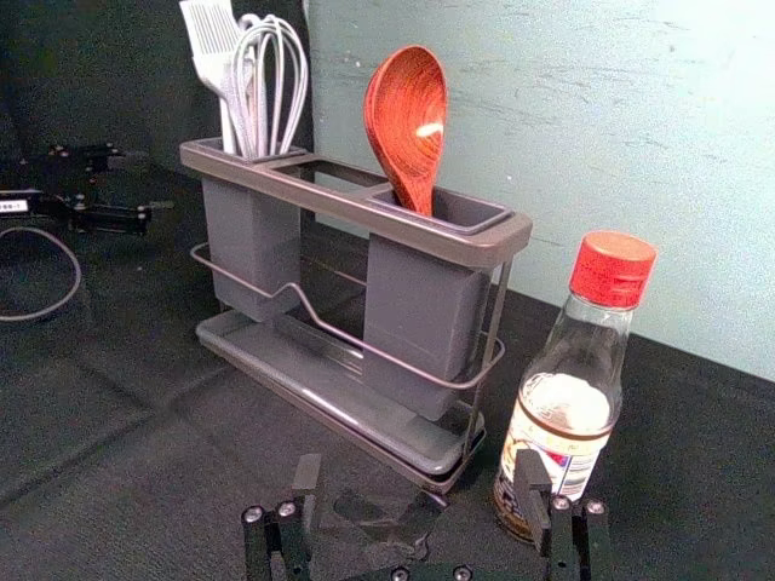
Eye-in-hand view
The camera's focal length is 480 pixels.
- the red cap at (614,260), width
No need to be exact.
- 3 cm
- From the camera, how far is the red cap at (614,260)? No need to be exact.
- 19 cm
